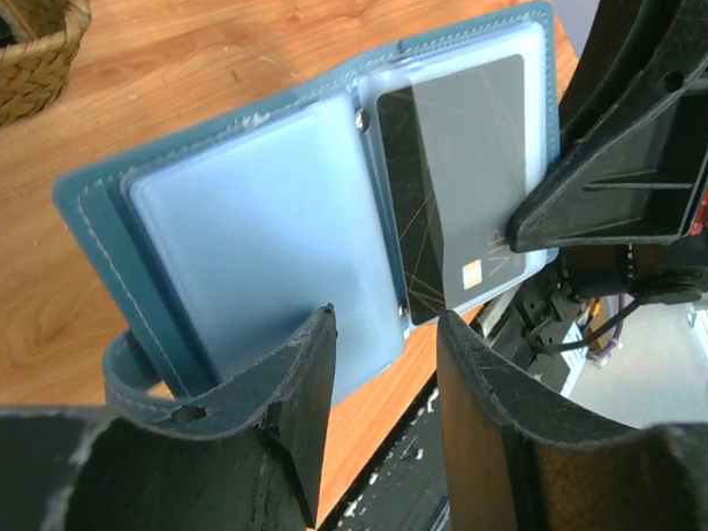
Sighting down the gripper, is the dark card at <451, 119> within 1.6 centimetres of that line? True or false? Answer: False
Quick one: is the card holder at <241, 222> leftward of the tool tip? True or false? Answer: True
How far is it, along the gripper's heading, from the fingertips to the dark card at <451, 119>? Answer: Looks like 0.051 metres.
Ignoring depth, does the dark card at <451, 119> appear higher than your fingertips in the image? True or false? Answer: True.
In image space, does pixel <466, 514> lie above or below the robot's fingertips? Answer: Pixel <466, 514> appears below the robot's fingertips in the photo.
